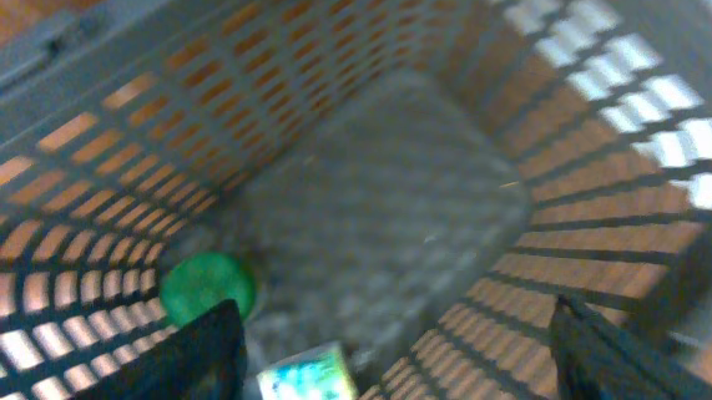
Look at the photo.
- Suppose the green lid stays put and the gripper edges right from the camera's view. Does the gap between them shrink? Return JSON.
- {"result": "no"}
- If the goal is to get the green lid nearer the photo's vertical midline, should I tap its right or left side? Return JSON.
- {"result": "left"}
